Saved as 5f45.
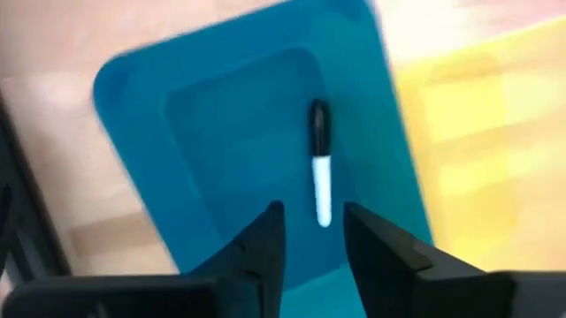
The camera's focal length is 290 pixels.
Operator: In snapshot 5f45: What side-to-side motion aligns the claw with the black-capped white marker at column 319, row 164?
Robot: right 0.5 inches
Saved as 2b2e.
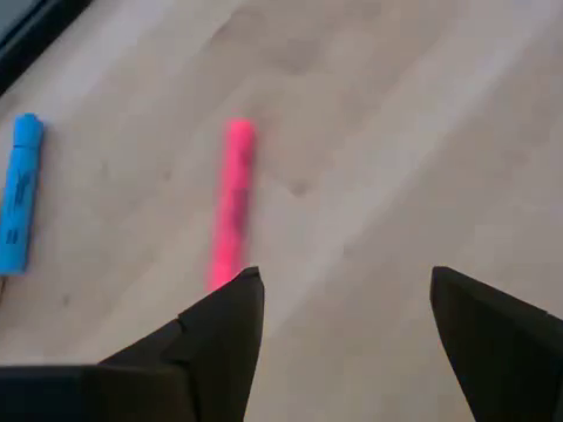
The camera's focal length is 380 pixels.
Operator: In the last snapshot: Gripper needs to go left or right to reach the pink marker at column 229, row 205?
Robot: left
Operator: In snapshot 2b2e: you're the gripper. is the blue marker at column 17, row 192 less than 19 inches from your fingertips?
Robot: yes
